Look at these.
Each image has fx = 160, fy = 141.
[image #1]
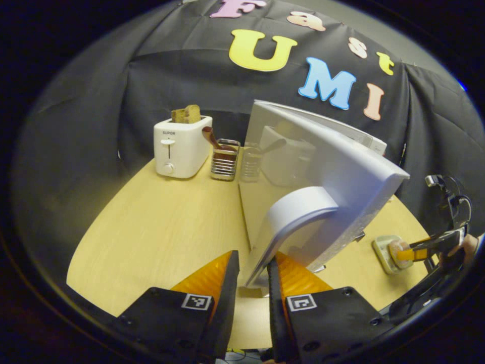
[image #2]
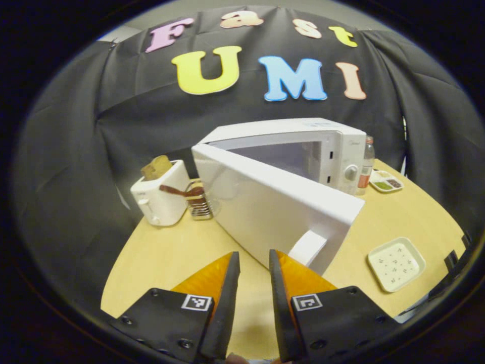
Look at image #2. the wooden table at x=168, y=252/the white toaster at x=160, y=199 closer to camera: The wooden table.
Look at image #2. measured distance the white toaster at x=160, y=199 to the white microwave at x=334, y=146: 50 cm.
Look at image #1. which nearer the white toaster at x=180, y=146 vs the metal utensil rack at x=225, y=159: The white toaster.
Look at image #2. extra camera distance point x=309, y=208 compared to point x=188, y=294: 7 cm.
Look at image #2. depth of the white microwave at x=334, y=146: 35 cm.
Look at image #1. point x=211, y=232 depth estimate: 30 cm.
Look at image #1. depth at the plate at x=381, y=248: 29 cm.
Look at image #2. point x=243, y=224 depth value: 29 cm.
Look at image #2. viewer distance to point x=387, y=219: 33 cm.
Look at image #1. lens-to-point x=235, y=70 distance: 58 cm.
